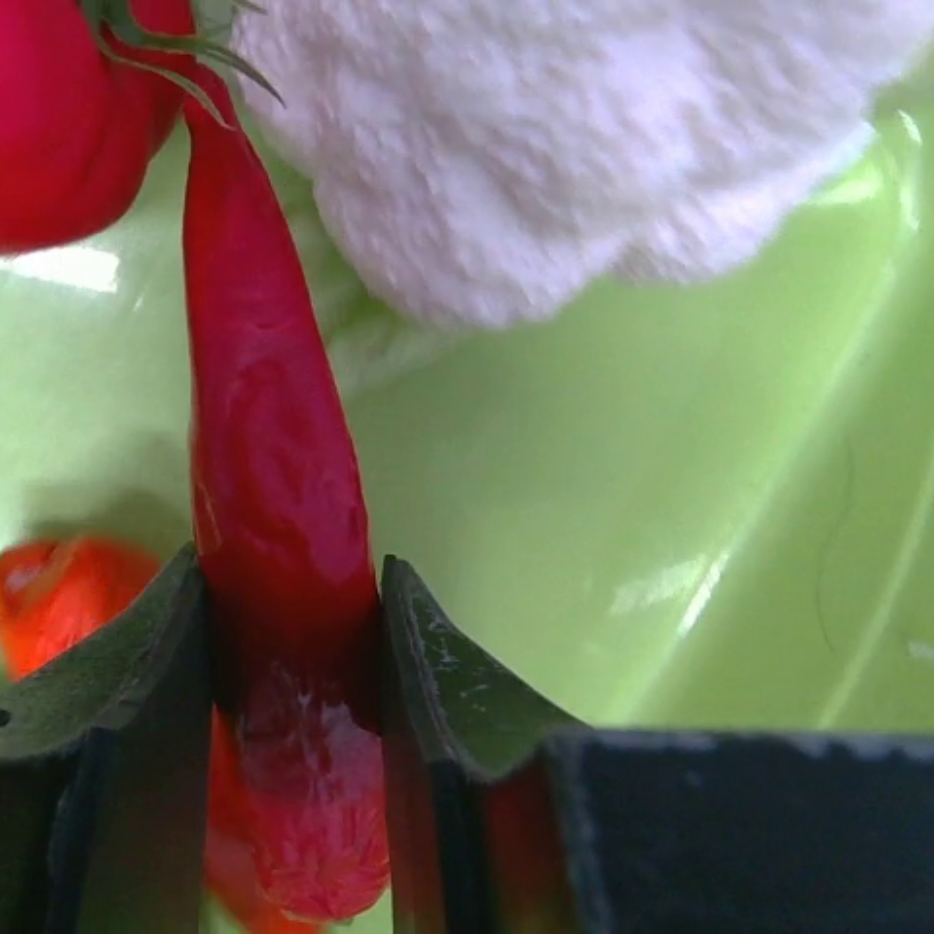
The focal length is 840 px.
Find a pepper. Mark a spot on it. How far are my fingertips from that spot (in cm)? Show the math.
Where the fingertips would meet: at (309, 571), depth ≈ 14.9 cm
Pepper: at (281, 516), depth ≈ 11.8 cm
Forward = object depth - fingertip depth = 11.8 - 14.9 = -3.1 cm
Right of the fingertips ≈ -0.3 cm
Down from the fingertips ≈ -1.1 cm
Total distance = √(forward² + right² + down²) = √((-3.1)² + (-0.3)² + (-1.1)²) = 3.3 cm
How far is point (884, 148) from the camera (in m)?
0.19
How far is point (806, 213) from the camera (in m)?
0.19
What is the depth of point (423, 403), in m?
0.19
